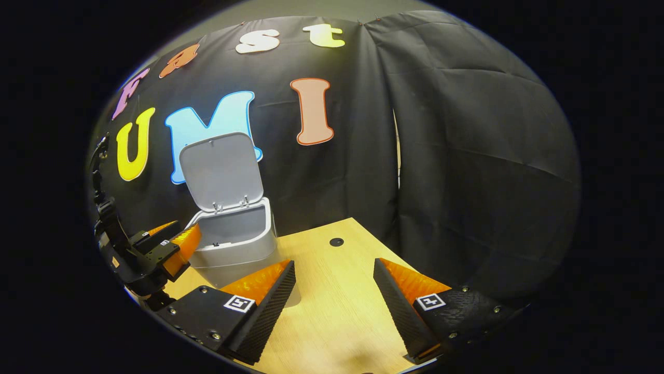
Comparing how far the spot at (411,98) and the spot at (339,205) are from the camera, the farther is the spot at (339,205).
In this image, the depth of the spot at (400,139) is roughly 610 millimetres.
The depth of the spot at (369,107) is 592 millimetres.
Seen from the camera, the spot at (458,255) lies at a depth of 480 millimetres.
